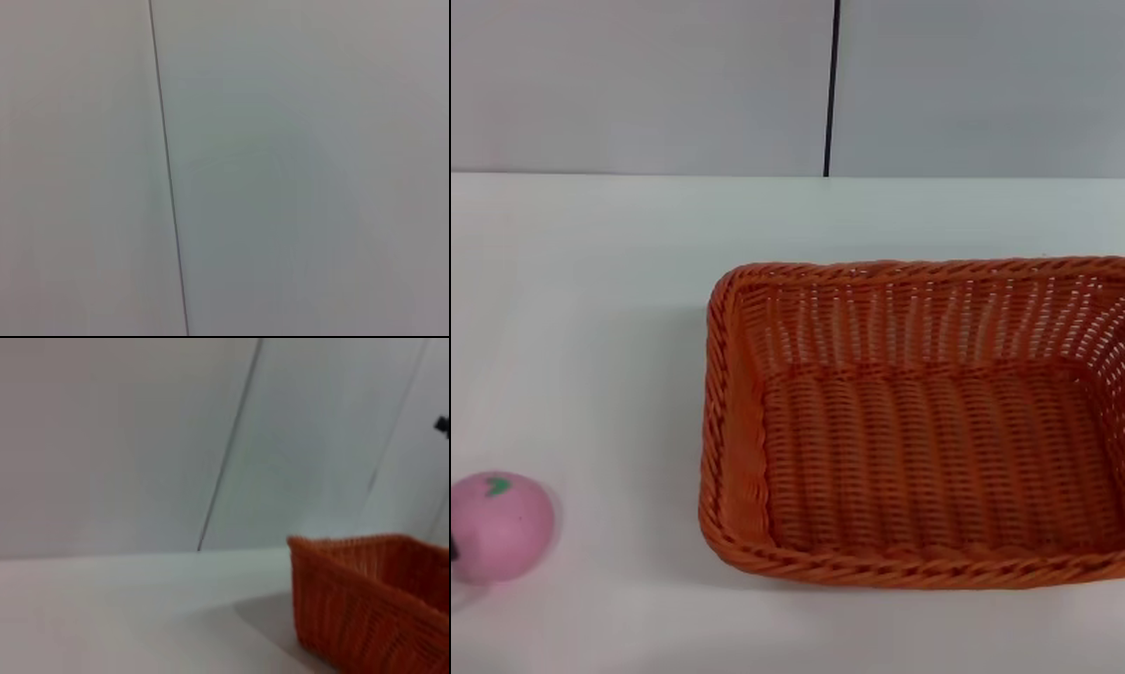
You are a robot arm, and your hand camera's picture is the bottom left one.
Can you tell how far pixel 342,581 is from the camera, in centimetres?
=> 35.0 centimetres.
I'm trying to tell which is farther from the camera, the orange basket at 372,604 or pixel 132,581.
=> Pixel 132,581.
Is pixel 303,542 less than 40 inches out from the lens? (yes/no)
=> Yes.
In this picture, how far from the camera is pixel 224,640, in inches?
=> 15.1 inches.
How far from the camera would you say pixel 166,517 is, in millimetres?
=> 501 millimetres.
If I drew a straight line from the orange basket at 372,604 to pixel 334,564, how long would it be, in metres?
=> 0.041 metres.
